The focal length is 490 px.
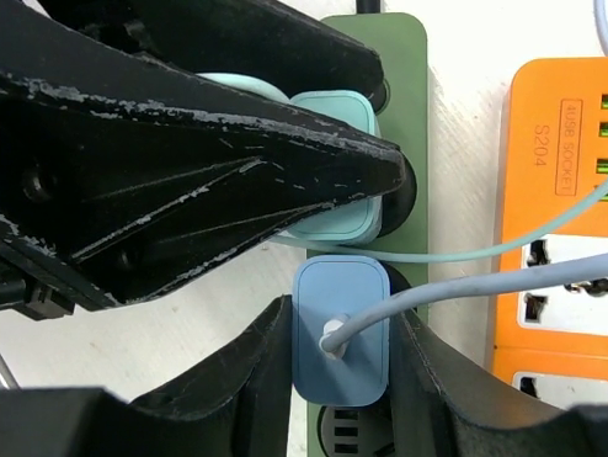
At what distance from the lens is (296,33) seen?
0.423 ft

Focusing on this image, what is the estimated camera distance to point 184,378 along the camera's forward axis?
88 millimetres

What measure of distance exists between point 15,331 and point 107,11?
213 mm

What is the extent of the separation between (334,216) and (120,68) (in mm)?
66

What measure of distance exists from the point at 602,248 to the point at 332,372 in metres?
0.102

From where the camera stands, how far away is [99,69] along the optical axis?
0.279ft

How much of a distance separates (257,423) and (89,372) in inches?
7.97

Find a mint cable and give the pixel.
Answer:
(496,249)

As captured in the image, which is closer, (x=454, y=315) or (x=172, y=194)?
(x=172, y=194)

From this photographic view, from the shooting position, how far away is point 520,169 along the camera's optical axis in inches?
6.47

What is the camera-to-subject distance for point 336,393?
5.27 inches

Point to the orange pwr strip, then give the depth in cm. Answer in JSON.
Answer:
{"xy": [582, 182], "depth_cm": 15.8}

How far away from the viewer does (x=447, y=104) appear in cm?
20.0

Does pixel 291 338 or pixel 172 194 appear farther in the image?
pixel 291 338

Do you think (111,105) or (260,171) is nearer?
(111,105)

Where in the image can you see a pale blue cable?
[533,271]

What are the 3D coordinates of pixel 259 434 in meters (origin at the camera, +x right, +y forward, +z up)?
(-0.008, 0.088, -0.038)

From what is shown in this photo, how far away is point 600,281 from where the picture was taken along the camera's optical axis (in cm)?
15.6

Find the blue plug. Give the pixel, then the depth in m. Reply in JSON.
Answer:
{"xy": [356, 373], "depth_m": 0.133}

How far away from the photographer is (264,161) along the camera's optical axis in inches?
4.20

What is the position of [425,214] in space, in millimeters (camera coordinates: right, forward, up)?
(44, 175, 5)
